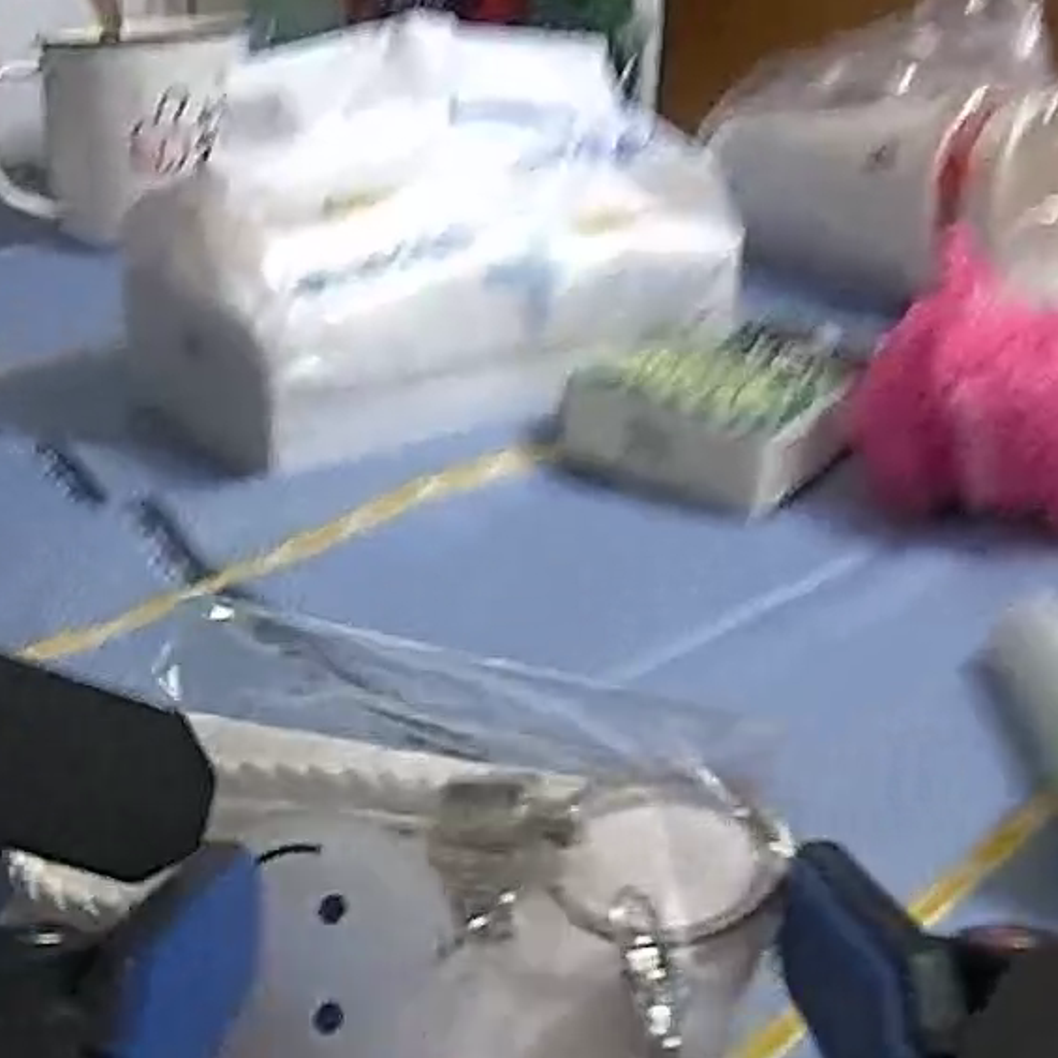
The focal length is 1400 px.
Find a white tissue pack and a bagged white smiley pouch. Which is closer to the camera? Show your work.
White tissue pack: at (429, 212), depth ~ 34.6 cm
Bagged white smiley pouch: at (523, 879), depth ~ 13.5 cm
Depths: 13.5 < 34.6
Answer: bagged white smiley pouch
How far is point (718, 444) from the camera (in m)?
0.32
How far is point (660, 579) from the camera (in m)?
0.29
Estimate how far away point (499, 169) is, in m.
0.36
